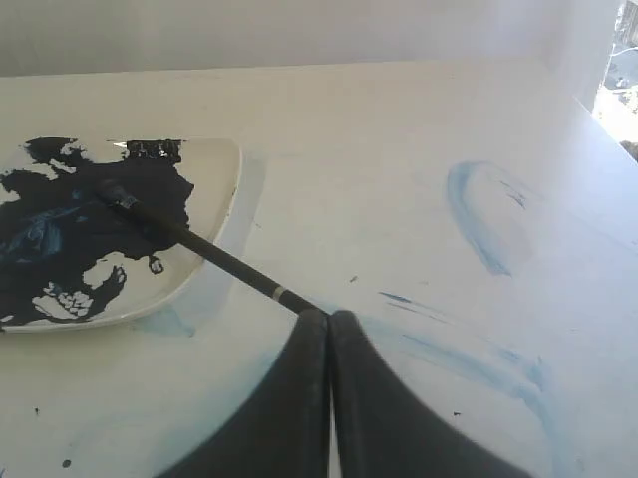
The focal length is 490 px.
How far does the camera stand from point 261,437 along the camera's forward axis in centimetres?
7.0

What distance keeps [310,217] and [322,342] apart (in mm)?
308

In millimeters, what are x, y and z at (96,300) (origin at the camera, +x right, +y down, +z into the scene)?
(-153, 57, 342)

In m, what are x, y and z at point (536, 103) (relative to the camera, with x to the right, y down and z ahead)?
(0.249, -0.130, 0.562)

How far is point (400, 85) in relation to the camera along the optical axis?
2.064 ft

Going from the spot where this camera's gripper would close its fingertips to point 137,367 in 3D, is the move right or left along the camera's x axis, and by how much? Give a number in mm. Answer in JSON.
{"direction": "left", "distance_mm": 111}

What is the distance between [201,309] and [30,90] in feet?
1.717

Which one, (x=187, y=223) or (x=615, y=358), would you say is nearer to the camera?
(x=615, y=358)

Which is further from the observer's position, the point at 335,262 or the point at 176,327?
the point at 335,262

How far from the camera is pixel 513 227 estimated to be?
38.6 centimetres

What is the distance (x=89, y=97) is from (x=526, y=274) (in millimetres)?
573

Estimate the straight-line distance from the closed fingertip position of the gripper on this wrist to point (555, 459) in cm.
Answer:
18.7

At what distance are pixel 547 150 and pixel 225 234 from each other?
0.316m

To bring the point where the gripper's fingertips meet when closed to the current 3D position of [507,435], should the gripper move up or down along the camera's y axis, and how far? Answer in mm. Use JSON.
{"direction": "down", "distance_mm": 78}

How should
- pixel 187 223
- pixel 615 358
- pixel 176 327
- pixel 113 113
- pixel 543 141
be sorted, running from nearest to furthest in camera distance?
pixel 615 358
pixel 176 327
pixel 187 223
pixel 543 141
pixel 113 113

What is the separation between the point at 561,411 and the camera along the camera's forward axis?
0.858ft

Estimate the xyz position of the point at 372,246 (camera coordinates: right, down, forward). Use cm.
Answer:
(4.2, 2.2, 37.7)

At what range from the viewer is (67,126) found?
577 mm

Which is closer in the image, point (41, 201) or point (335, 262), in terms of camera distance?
point (335, 262)

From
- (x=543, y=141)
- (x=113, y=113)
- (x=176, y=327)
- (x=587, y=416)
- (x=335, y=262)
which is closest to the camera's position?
(x=587, y=416)

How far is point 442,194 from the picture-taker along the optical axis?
428 millimetres

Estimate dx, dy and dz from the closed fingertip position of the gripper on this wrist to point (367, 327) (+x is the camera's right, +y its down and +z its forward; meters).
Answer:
(0.030, 0.037, 0.195)

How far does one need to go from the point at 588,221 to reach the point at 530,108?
21.0cm

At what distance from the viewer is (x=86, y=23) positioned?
763 mm

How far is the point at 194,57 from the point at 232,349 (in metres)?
0.604

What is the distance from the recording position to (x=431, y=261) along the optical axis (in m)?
0.360

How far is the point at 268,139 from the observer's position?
526 millimetres
